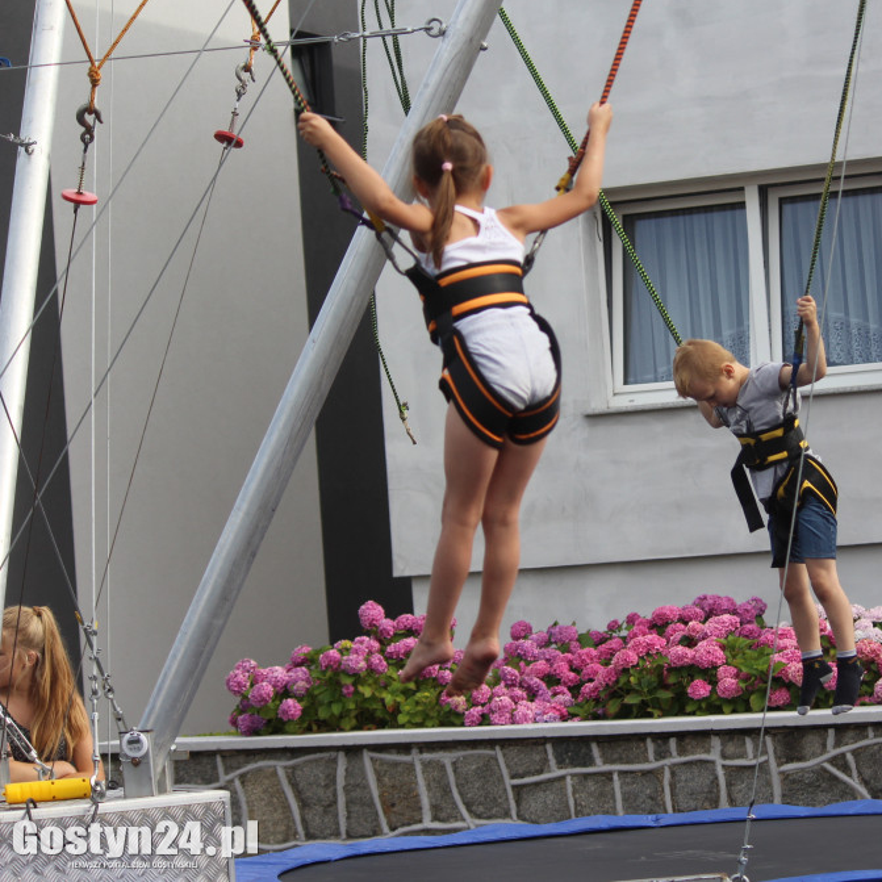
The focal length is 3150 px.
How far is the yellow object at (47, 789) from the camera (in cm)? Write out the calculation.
Opposite edges: (3, 794), (91, 787)
Actual size ≈ 22.4 cm
Apparent size = sqrt((91 - 3)^2 + (794 - 787)^2) = 88 px
Depth = focal length * actual size / apparent size = 3150 * 22.4 / 88 = 801.8 cm
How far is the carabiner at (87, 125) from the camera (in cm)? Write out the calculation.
Opposite edges: (84, 103), (92, 142)
Actual size ≈ 12.7 cm
Apparent size = sqrt((92 - 84)^2 + (142 - 103)^2) = 40 px
Depth = focal length * actual size / apparent size = 3150 * 12.7 / 40 = 1000.1 cm
